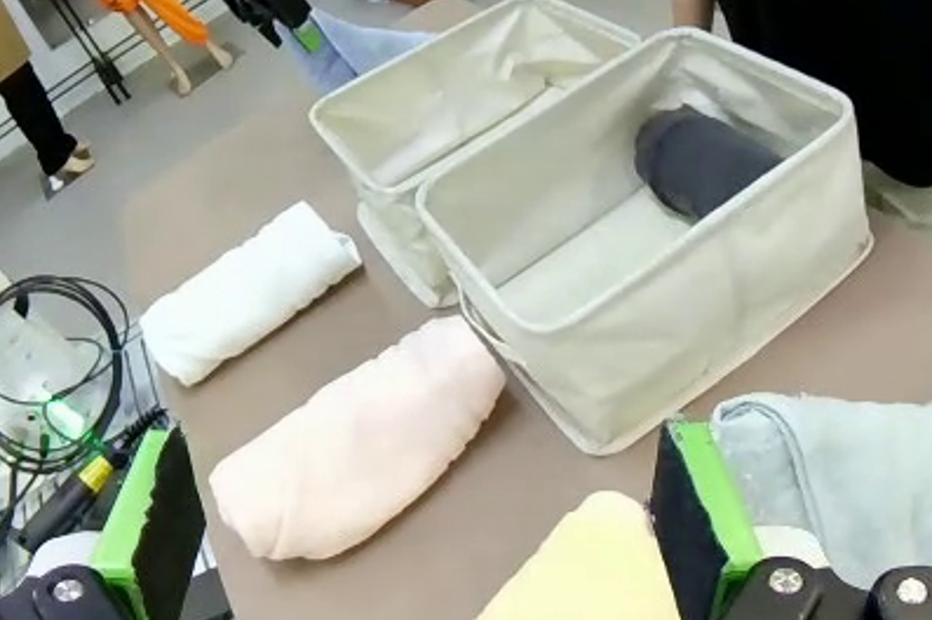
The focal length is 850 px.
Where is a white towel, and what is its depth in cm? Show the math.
Pixel: (250, 287)
Endpoints: (153, 360), (337, 231)
Apparent span = √((337 - 153)² + (360 - 231)²) = 225 px
Actual span ≈ 21.9 cm
Distance from the camera = focal length · actual span / apparent span = 850 · 21.9 / 225 = 82.7 cm
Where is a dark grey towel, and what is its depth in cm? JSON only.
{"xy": [703, 158], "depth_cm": 65.1}
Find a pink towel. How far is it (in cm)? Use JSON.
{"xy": [365, 437], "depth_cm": 58.6}
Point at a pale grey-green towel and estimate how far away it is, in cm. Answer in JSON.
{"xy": [879, 468], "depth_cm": 34.9}
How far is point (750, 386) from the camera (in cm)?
56.5
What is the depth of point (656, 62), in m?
0.71
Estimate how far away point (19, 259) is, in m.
3.27
